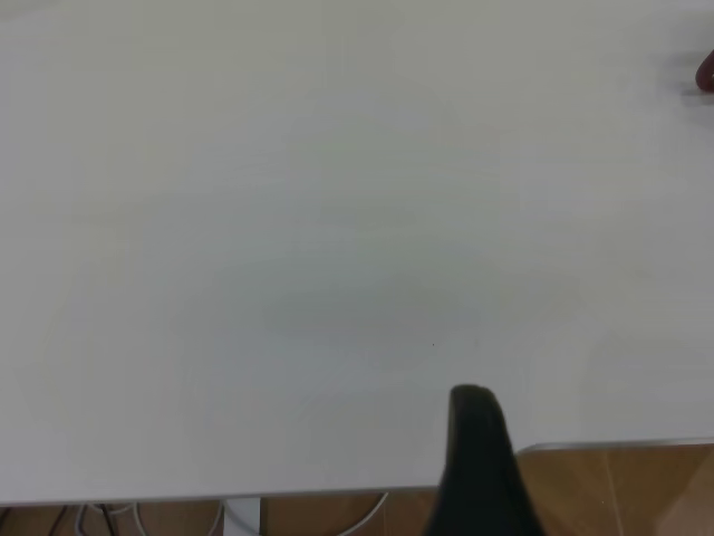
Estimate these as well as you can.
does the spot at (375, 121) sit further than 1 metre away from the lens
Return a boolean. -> false
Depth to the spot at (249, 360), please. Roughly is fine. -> 0.49 metres
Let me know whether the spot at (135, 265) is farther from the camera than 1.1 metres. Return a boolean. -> false
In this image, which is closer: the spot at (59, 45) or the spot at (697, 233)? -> the spot at (697, 233)
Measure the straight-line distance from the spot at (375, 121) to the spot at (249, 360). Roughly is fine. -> 0.23 metres
